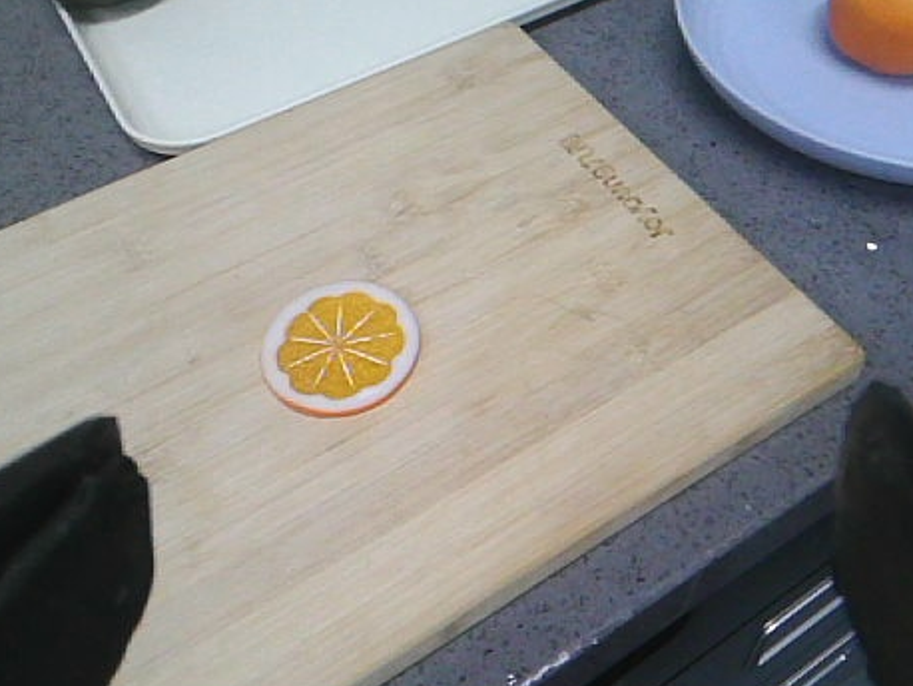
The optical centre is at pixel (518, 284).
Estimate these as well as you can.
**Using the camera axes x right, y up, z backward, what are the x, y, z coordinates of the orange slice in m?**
[-0.064, -0.023, -0.356]

